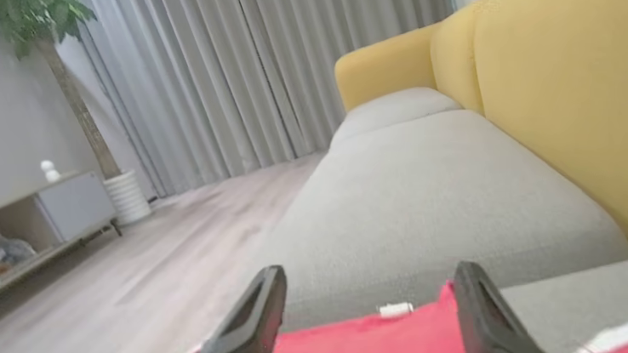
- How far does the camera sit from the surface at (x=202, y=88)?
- 3.82 m
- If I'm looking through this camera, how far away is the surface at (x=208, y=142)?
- 3.92 m
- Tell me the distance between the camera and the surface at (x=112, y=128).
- 3.85 m
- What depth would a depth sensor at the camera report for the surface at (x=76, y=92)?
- 3.29 m
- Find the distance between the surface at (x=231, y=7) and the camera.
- 3.62 m
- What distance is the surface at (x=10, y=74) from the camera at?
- 3.07 m
